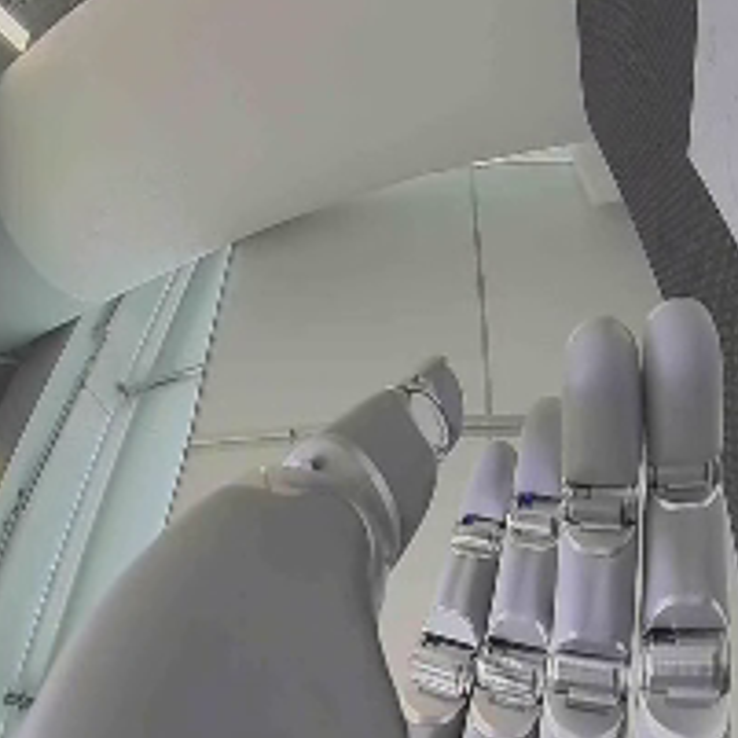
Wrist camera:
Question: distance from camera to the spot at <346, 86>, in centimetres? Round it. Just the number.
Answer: 119

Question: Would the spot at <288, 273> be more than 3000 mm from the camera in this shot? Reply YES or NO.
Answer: NO

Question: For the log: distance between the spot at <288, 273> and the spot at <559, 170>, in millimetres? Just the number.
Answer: 1014

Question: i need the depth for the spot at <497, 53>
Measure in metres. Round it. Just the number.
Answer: 1.11

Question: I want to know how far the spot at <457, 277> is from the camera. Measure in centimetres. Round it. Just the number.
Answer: 155

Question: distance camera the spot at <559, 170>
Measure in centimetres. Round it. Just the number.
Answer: 178

